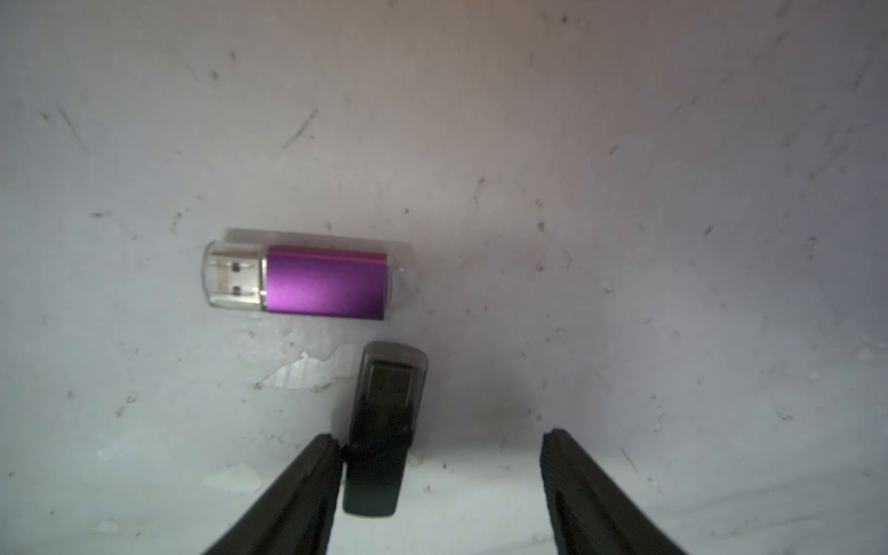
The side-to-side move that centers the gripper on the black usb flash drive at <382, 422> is 0.7 inches to the left.
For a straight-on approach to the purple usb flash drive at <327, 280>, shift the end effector 1.2 inches to the left and 2.0 inches up.
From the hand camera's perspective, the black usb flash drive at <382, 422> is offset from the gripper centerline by 0.5 inches up.
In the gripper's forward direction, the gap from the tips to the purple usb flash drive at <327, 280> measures 0.4 inches.
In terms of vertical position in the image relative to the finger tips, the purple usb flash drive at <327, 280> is further up.
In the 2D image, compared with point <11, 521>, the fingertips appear higher.
